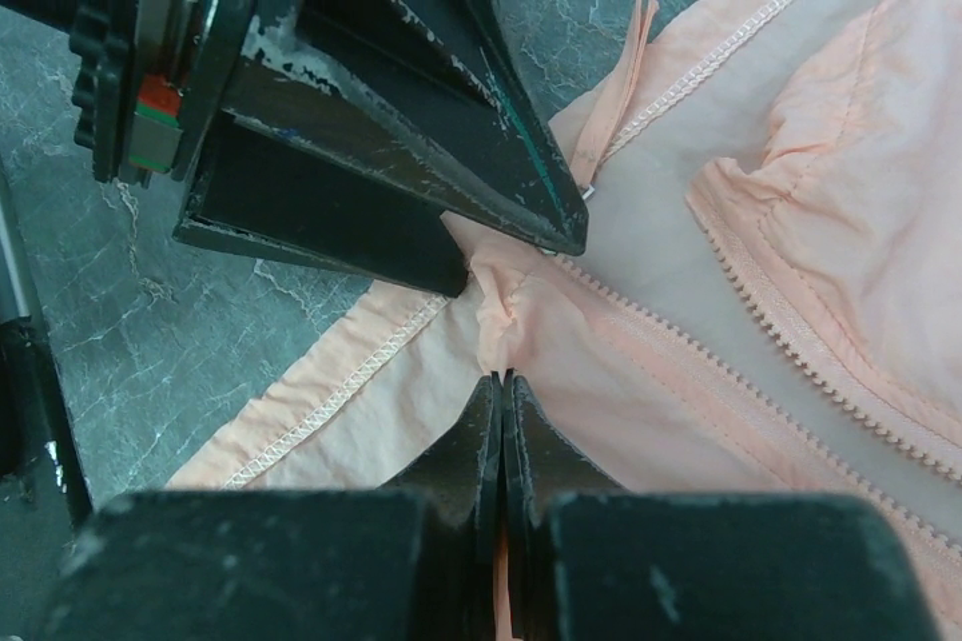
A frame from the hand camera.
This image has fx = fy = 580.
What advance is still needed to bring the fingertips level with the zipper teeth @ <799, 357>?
1.3 cm
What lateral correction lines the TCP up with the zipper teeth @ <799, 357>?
8.3 cm to the right
